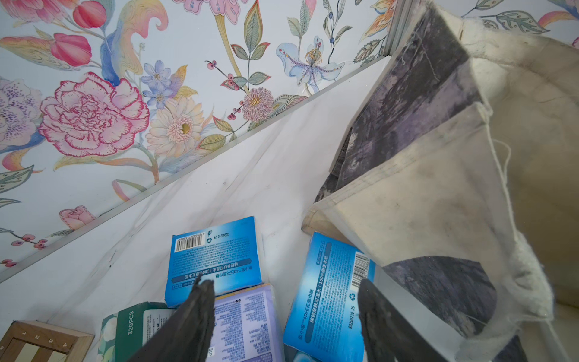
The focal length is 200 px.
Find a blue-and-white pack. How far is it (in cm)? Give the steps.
Pixel: (218, 252)
Edge pixels: (168, 272), (261, 249)
Size in pixels = √((261 - 168)² + (272 - 249)²) = 96 px
Physical size ≈ 13.4 cm
Depth = focal length · physical size / size in pixels = 200 · 13.4 / 96 = 27.9 cm
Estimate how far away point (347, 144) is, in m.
0.27
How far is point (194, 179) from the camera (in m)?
0.45
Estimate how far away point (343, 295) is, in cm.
25.1
